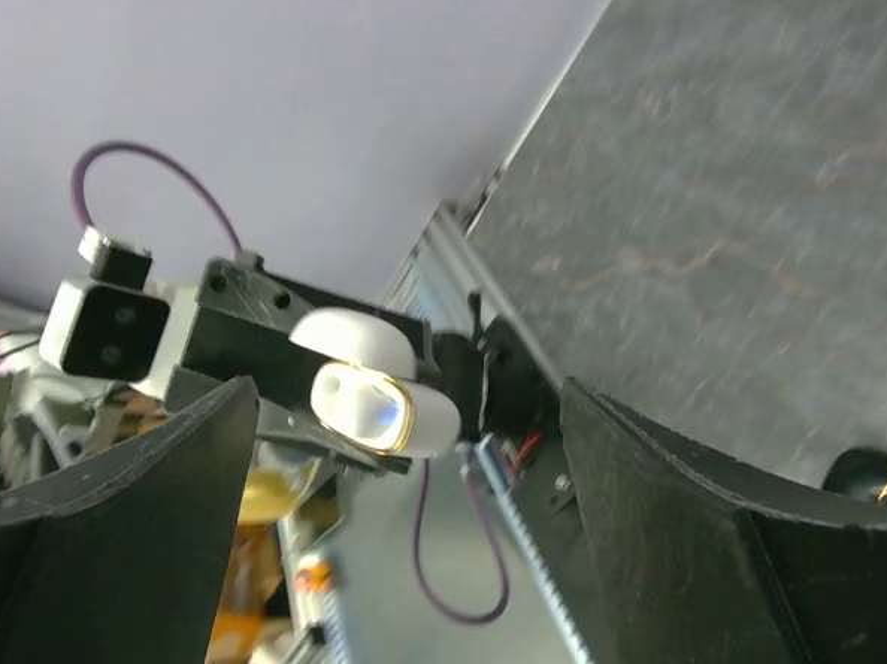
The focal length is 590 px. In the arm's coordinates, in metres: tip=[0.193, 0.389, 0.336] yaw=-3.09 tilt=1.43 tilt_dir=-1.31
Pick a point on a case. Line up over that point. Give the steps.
Case: pixel (378, 400)
Spot straight below the gripper: (870, 486)
Gap right in the picture ≈ -0.029 m
Gap up in the picture ≈ 0.005 m
Picture right, in the arm's axes = (cos(yaw), sin(yaw)) = (cos(-3.09), sin(-3.09)) = (-0.999, -0.052)
Picture up, in the arm's axes = (-sin(yaw), cos(yaw)) = (0.052, -0.999)
Move = gap right * picture right + gap up * picture up = -0.029 * (-0.999, -0.052) + 0.005 * (0.052, -0.999) = (0.029, -0.003) m
Target = tip + move = (0.193, 0.389) + (0.029, -0.003) = (0.222, 0.386) m
Length of the move = sqrt(0.029^2 + (-0.003)^2) = 0.029 m
Lined up before moving (within 0.02 m)? 0.029 >= 0.02, so no
